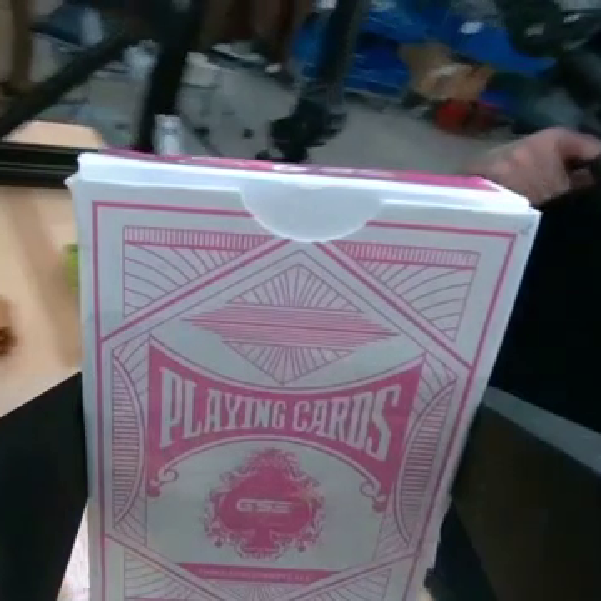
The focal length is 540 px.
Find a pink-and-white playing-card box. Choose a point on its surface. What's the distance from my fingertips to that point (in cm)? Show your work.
Where the fingertips would meet: at (272, 400), depth ≈ 11.0 cm
Pink-and-white playing-card box: at (294, 384), depth ≈ 8.9 cm
Ahead = object depth - fingertip depth = 8.9 - 11.0 = -2.1 cm
Right of the fingertips ≈ 0.2 cm
Down from the fingertips ≈ -0.6 cm
Total distance = √(ahead² + right² + down²) = √((-2.1)² + 0.2² + (-0.6)²) = 2.2 cm
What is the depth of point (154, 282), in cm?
8.2
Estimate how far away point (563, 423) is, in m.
0.080
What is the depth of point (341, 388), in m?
0.089
